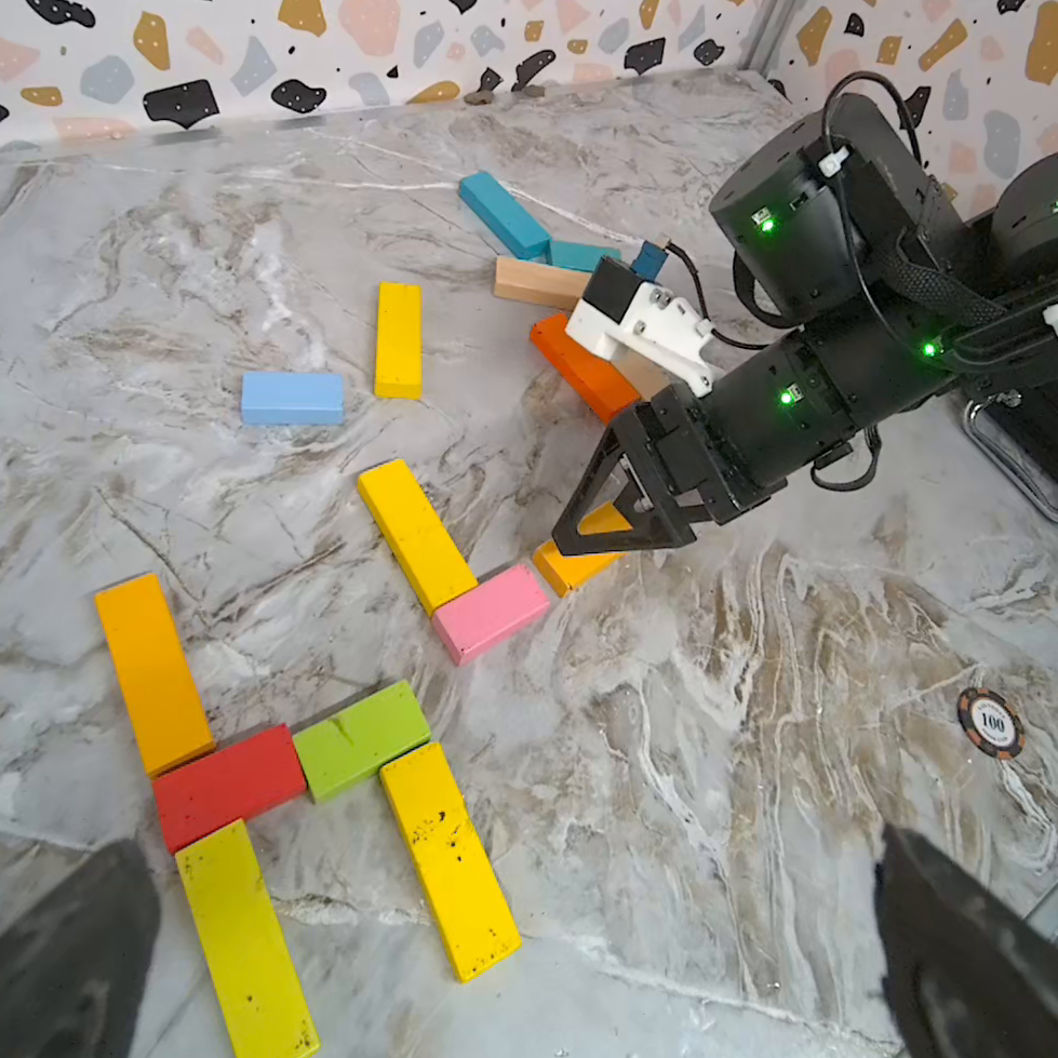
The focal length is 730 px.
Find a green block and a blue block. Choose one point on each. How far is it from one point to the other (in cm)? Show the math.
Green block: at (376, 728), depth: about 34.8 cm
Blue block: at (492, 202), depth: about 58.5 cm
Gap in the image plane: about 31.8 cm
Depth gap = 58.5 - 34.8 = 23.7 cm
Total distance = sqrt(gap in the image plane^2 + depth gap^2) = sqrt(31.8^2 + 23.7^2) = 39.7 cm
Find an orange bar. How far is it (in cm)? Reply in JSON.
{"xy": [600, 391], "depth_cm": 49.7}
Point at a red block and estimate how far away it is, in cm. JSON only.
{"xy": [246, 778], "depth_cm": 32.6}
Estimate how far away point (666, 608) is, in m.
0.431
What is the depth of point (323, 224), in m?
0.554
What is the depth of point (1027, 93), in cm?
68.3
